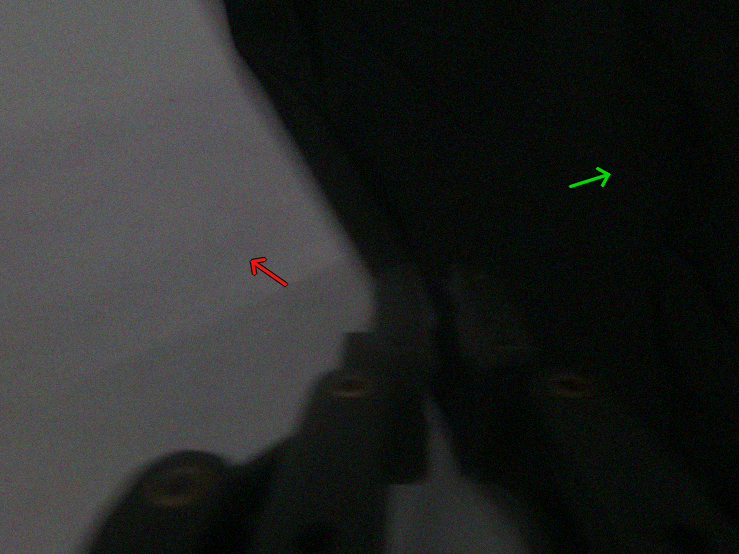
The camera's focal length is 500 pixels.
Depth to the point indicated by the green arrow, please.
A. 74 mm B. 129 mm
B

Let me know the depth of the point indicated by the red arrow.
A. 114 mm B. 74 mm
A

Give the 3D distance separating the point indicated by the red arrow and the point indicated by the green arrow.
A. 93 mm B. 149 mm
A

